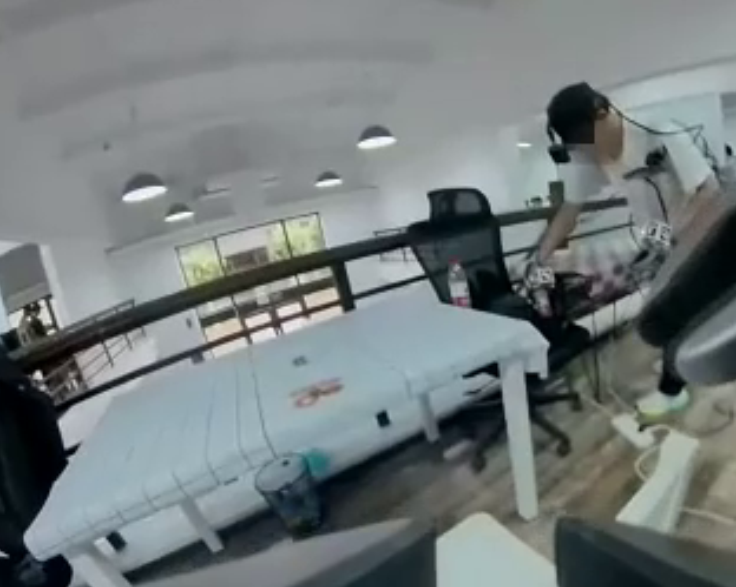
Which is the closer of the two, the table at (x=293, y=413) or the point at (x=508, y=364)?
The table at (x=293, y=413) sits closer.
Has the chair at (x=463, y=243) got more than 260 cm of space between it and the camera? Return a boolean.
false
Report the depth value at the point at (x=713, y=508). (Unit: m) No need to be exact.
Somewhere near 0.66 m.
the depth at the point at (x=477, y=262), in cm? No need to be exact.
About 155 cm from the camera.
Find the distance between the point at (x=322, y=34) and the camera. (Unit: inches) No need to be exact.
Looks like 148 in.
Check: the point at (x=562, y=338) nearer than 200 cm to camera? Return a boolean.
true
